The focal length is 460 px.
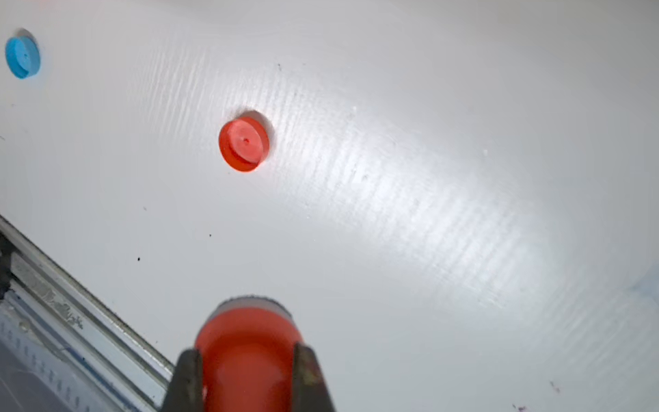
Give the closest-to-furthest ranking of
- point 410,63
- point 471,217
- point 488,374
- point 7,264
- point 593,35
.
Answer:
point 593,35 < point 410,63 < point 471,217 < point 488,374 < point 7,264

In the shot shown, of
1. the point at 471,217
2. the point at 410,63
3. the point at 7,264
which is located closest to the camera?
the point at 410,63

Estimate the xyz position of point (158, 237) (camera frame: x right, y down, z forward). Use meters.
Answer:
(-0.106, 0.018, 0.278)

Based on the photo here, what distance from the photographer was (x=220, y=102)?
0.738 ft

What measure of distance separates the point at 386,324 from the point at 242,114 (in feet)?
0.392

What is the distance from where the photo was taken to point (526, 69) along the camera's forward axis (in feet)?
0.588

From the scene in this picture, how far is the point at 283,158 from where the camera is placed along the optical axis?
22.7cm

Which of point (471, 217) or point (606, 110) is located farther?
point (471, 217)

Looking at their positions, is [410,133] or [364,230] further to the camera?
[364,230]

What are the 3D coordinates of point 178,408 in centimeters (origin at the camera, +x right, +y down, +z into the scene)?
(-2.6, 3.1, 8.1)

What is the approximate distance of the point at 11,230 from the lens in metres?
0.335

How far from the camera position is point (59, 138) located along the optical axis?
0.274 meters

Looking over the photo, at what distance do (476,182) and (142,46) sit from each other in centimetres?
17.4

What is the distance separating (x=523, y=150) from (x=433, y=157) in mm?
33

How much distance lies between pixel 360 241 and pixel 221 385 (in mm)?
144

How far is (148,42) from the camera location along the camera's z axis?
0.732ft

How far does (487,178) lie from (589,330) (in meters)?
0.069

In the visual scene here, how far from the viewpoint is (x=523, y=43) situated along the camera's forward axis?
175 mm

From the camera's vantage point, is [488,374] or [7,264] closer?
[488,374]

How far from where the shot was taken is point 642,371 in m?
0.216

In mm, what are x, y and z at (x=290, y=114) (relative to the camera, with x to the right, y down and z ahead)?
(-19, -41, 216)

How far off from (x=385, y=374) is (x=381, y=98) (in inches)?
5.32

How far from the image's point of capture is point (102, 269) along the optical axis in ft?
1.019
